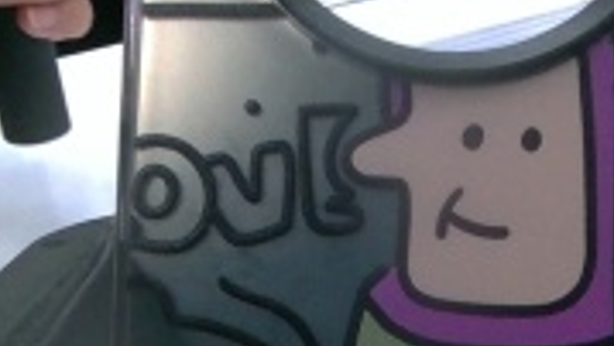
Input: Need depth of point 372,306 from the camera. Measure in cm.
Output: 7.3 cm
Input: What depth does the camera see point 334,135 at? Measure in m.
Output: 0.075 m
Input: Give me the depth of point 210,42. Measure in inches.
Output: 3.1 in
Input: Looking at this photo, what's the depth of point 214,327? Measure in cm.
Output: 7.6 cm
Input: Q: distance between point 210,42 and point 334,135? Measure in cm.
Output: 1.6 cm
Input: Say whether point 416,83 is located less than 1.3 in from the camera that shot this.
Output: nope
